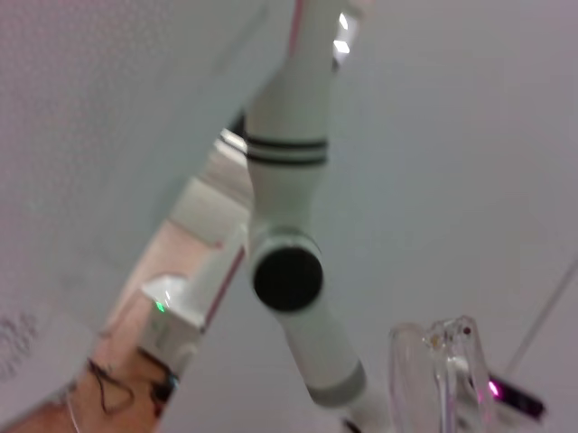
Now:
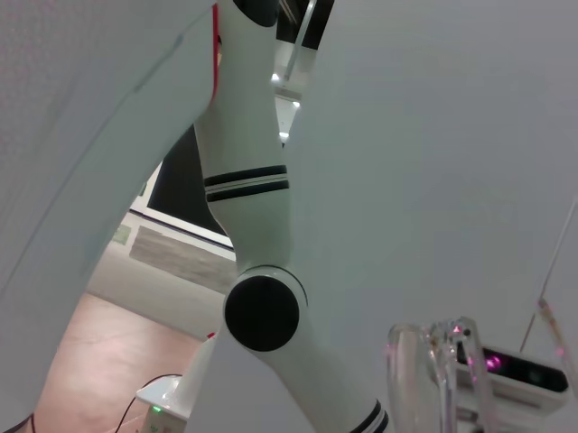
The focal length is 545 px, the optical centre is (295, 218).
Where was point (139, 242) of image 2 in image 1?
hidden
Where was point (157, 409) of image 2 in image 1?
[161, 309]
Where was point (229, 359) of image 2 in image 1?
[241, 291]
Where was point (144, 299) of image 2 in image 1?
hidden
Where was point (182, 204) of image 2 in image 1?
hidden
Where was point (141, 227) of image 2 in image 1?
hidden
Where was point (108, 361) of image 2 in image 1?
hidden
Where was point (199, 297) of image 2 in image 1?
[207, 199]
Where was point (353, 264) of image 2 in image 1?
[375, 220]
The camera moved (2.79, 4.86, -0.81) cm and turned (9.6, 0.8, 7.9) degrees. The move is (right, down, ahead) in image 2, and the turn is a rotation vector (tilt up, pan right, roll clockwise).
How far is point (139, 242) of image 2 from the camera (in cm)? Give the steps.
Match in image 1: hidden, so can't triangulate
Depth ≈ 468.4 cm
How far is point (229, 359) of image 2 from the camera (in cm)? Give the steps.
Match in image 1: (241, 291)
Lens distortion: small
With the camera's turn undone = (241, 291) rotated by (-9.6, -0.8, -7.9) degrees = (249, 395)
Parallax in y = 395 - 359 = 36 px
Pixels from centre = 395 - 218 = 177 px
Depth = (focal length · move down - pixels from centre · move ahead) / parallax = (545 · 4.86 - 177 · (-0.81)) / 36 = (2648.7 - (-143.37)) / 36 = 2792.07 / 36 = 77.6 cm
